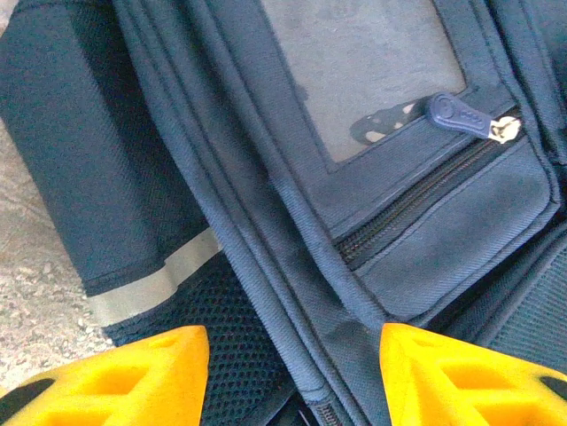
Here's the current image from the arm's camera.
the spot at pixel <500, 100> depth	15 cm
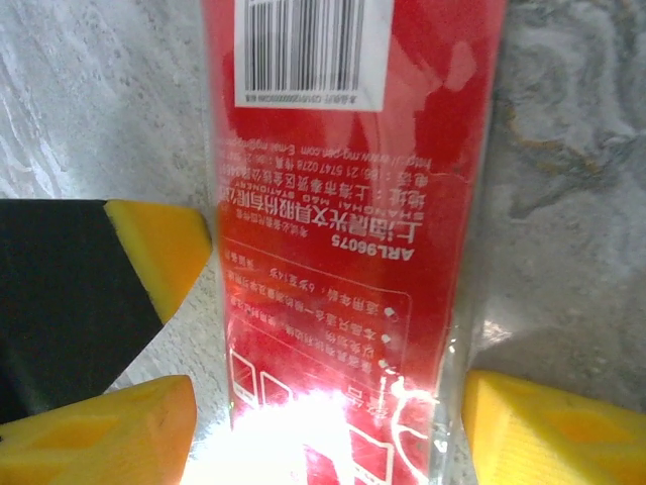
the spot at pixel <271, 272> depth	11 cm
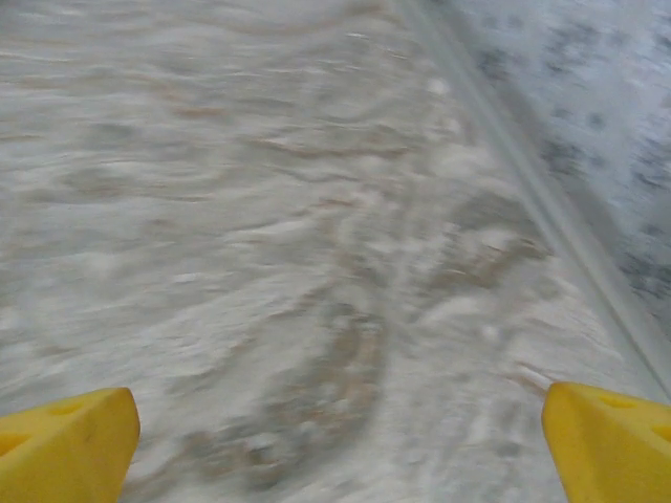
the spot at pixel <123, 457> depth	9 cm
